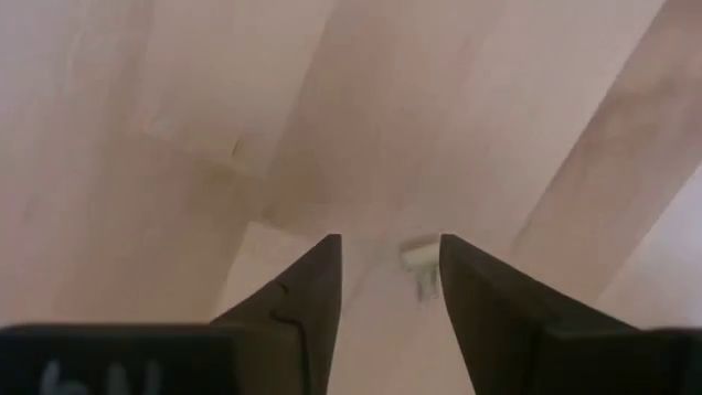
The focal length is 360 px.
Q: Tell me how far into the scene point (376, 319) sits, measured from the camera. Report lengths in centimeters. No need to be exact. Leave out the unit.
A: 14
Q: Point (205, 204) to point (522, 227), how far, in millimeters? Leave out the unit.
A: 109
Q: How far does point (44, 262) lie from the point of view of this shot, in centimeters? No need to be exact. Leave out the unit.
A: 12
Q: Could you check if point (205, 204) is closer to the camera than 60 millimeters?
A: no
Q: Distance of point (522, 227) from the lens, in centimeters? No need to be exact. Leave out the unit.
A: 13
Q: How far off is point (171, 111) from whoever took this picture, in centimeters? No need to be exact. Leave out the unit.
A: 11
